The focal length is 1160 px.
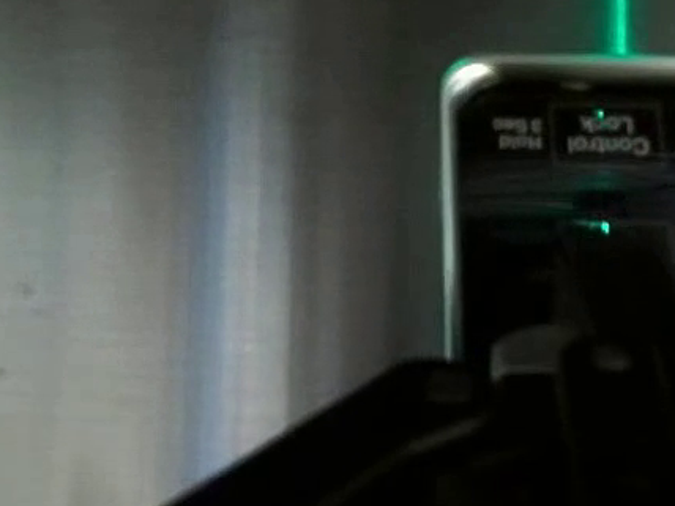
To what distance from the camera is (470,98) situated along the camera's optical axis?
190 mm

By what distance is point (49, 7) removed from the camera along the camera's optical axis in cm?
19.3

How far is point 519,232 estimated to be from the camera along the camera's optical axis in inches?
7.19

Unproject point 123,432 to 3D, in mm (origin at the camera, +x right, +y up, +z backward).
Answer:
(-31, -26, -174)

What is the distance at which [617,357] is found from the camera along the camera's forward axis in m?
0.127

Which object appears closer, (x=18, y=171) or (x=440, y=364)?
(x=440, y=364)

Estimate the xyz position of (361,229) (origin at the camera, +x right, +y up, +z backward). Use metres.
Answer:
(0.004, 0.004, -0.183)

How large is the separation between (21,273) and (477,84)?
7.8 centimetres

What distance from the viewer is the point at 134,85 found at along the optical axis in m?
0.189

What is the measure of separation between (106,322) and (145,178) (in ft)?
0.077

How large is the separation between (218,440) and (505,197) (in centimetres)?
5.8

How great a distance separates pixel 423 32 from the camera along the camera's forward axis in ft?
0.629

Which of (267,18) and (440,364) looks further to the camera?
(267,18)

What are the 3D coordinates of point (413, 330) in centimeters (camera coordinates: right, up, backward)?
(1.2, -1.2, -17.8)

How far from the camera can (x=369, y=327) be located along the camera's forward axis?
0.586 ft

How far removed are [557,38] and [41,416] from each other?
10.2cm

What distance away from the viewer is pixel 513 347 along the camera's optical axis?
0.173 meters

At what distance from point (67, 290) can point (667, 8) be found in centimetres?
10.9

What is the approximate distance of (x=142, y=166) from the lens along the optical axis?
185 millimetres

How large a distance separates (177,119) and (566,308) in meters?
0.072
